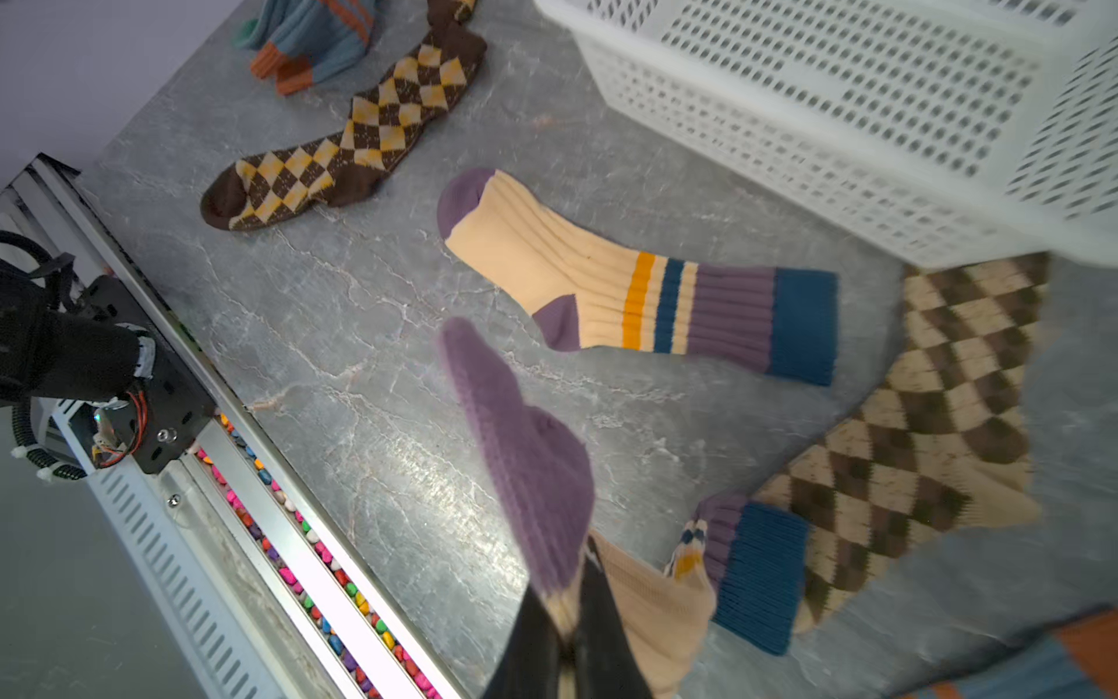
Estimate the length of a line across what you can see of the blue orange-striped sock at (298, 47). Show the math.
Actual size ≈ 12.6 cm
Endpoints: (246, 47), (368, 47)
Size in the image = 368 - 246 = 122 px
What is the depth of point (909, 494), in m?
0.236
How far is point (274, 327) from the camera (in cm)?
34.4
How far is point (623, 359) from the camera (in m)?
0.290
